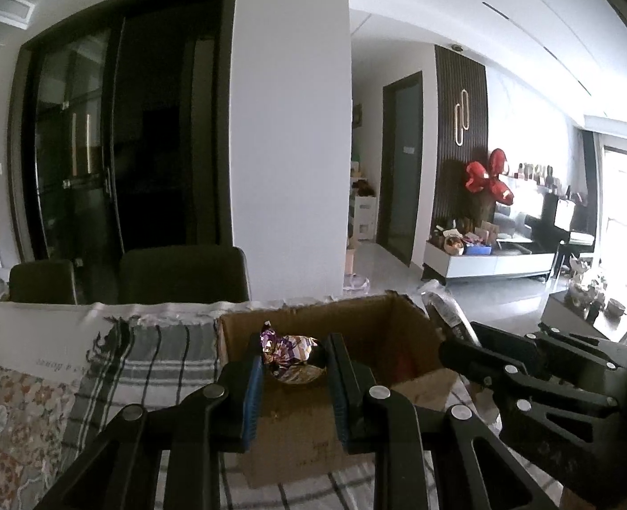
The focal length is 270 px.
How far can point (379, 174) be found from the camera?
346.3 cm

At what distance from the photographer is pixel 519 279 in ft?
8.65

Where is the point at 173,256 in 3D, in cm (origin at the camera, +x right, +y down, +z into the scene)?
(-36.4, 0.0, 64.7)

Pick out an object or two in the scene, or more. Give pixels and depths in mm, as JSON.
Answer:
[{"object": "open cardboard box", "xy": [388, 330], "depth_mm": 371}, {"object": "purple foil-wrapped candy", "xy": [293, 359], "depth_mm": 107}]

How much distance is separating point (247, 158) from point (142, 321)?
0.94 meters

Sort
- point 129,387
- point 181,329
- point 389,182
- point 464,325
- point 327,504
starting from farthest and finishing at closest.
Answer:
point 389,182 > point 181,329 > point 129,387 > point 327,504 > point 464,325

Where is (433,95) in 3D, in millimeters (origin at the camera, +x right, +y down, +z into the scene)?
(1140, -1499, 2070)

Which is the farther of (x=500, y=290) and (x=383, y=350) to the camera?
(x=500, y=290)

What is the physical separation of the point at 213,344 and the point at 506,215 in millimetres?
3126

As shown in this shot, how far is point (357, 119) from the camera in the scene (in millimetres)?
3891

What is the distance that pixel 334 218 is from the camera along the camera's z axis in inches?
55.96

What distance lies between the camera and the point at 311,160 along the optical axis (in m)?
1.29

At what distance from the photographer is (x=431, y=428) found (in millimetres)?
65

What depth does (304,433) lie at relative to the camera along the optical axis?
0.19 m

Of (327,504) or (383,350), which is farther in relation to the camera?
(383,350)

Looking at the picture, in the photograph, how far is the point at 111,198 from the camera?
1206mm

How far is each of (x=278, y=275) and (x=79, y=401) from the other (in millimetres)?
1209

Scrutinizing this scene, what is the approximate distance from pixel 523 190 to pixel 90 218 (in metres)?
3.98
